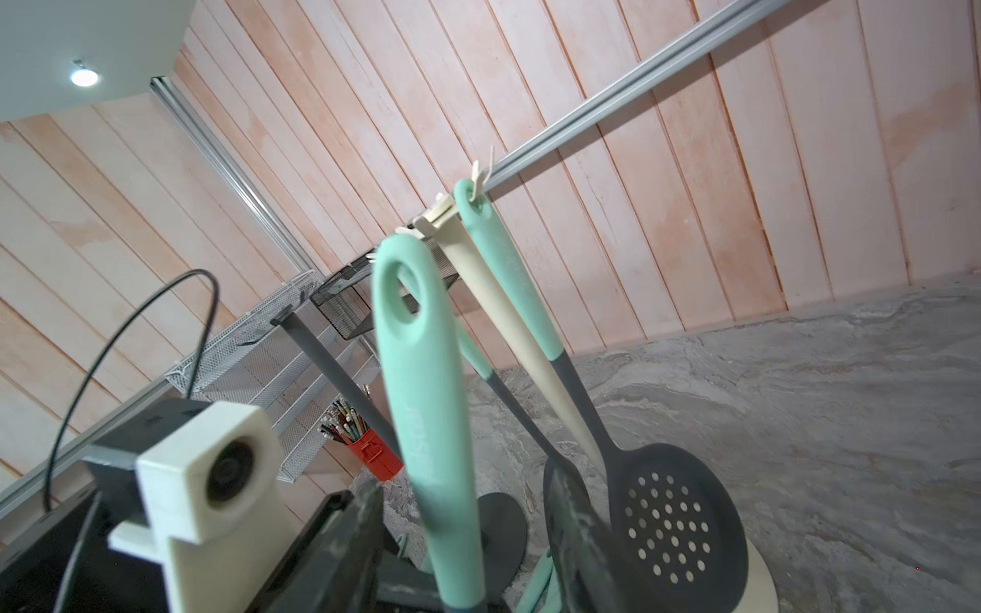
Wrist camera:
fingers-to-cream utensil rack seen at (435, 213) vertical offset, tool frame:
4 centimetres up.
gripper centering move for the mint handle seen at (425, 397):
1 centimetre to the left, 3 centimetres up.
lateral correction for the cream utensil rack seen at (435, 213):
2 centimetres to the left.
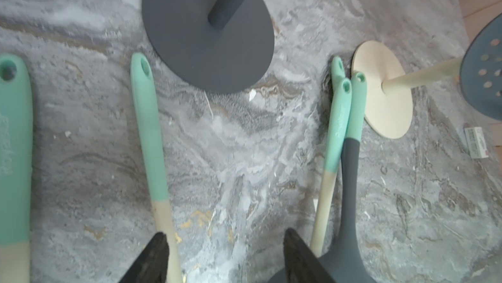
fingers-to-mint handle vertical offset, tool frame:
1 centimetre up.
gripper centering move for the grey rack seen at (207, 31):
2 centimetres to the left, 6 centimetres up.
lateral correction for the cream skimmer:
5 centimetres to the left.
